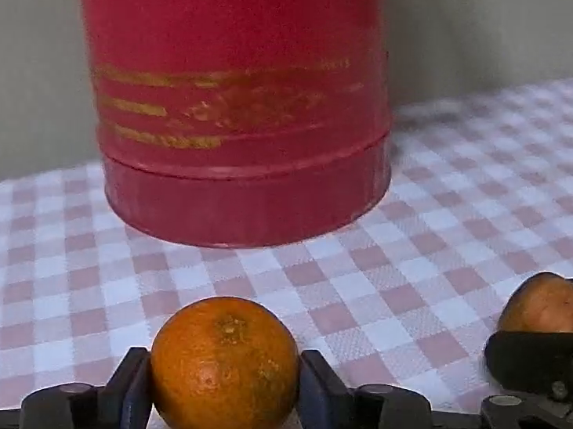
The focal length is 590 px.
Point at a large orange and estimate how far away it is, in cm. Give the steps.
Pixel: (223, 358)
Endpoints: (151, 372), (298, 372)
Span in pixels = 298 - 151 = 147 px
Actual span ≈ 3.5 cm
Depth = focal length × actual span / span in pixels = 590 × 3.5 / 147 = 14.0 cm
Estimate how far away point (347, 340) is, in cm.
19.5
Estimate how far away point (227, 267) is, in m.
0.24
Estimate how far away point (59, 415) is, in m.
0.09
